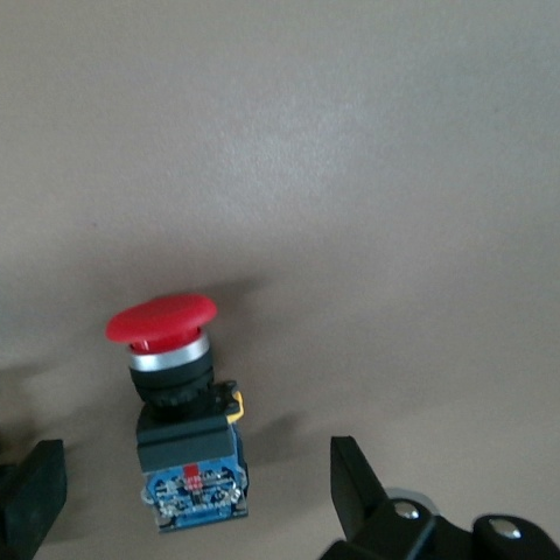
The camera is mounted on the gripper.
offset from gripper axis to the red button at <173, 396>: left: 8 mm; up: 21 mm
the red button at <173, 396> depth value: 157 mm
